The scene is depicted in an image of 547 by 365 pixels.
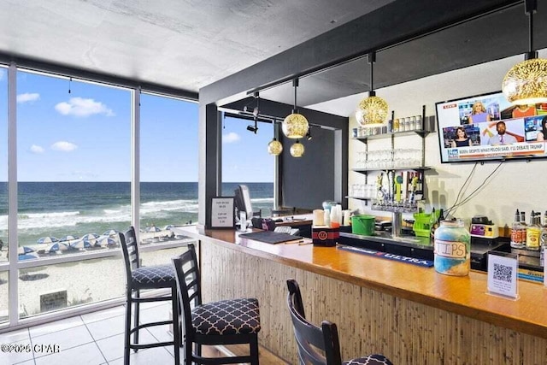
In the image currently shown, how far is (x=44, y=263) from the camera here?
3371mm

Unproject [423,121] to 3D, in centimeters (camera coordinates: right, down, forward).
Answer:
(186, -75, 390)

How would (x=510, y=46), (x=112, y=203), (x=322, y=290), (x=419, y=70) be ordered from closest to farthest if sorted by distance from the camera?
(x=322, y=290) < (x=510, y=46) < (x=419, y=70) < (x=112, y=203)

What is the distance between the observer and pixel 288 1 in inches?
82.8

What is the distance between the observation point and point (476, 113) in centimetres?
318

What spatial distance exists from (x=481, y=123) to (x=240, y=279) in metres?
2.81

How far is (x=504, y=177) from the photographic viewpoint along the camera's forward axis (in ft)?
10.8

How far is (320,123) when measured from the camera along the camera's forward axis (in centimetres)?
475

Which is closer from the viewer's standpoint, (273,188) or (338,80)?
(338,80)

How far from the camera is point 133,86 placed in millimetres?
3939

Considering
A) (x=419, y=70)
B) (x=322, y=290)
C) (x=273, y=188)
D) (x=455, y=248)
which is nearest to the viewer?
(x=455, y=248)

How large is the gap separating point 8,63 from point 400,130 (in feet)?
14.3

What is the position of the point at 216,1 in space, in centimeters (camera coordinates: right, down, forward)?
(-38, -121, 210)

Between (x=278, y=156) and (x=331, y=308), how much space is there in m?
4.33

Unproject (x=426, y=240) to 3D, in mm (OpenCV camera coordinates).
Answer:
(1357, 514, 2777)

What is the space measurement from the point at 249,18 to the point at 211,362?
2.27 m

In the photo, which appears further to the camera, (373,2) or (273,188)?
(273,188)

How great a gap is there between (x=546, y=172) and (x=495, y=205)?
1.83 ft

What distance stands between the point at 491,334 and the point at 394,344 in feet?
1.58

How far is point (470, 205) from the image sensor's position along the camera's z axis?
359 cm

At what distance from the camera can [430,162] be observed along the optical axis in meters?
3.94

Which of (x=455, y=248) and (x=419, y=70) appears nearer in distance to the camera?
(x=455, y=248)

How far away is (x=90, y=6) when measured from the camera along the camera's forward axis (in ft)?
7.20
